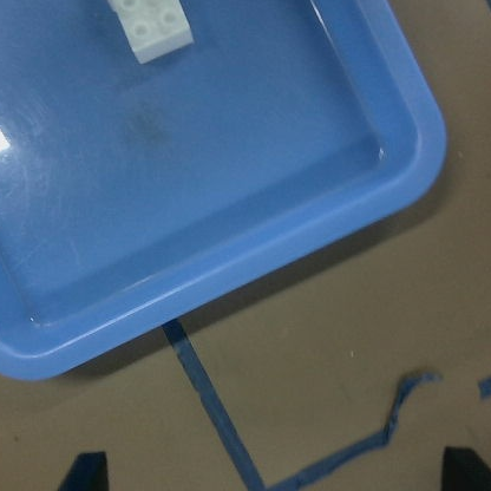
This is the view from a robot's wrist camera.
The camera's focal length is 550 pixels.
Measured along the approach axis, the fingertips are short of the white block at (149, 10) by 14.0 centimeters.
The horizontal and vertical correction to target the white block at (149, 10) is 5.4 centimeters left and 17.3 centimeters up.
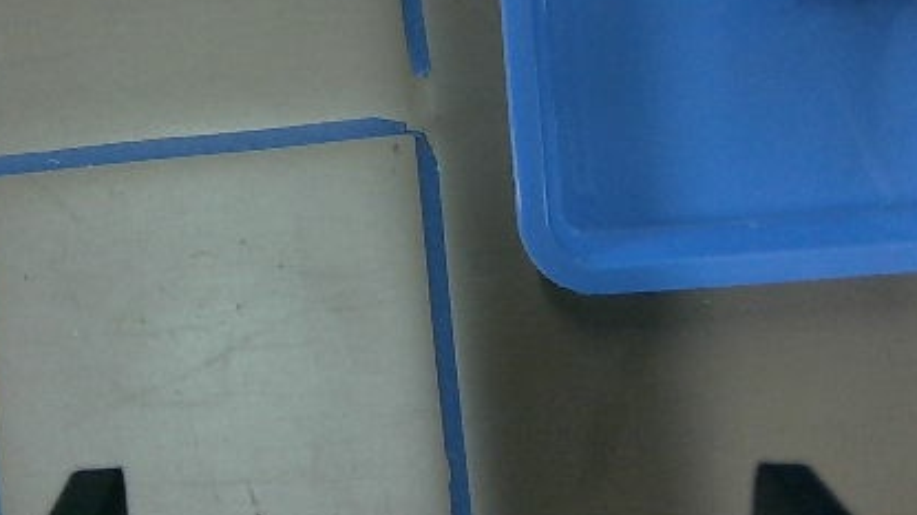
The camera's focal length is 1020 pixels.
Measured along the approach axis, the fingertips are short of the tray at (730, 122) by 34.6 centimeters.
The horizontal and vertical correction to target the tray at (730, 122) is 16.3 centimeters right and 1.3 centimeters up.
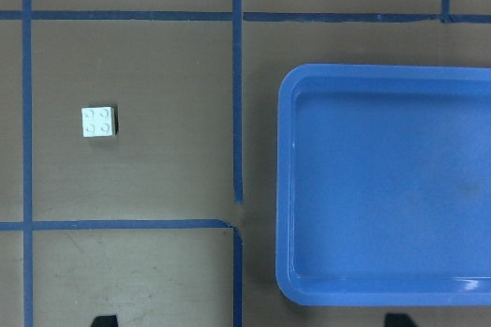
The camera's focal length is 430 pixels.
Measured along the approach axis, the fingertips are short of the white block at (97, 119) by 33.5 centimeters.
The horizontal and vertical correction to target the tray at (397, 156) is 19.3 centimeters right and 2.6 centimeters up.
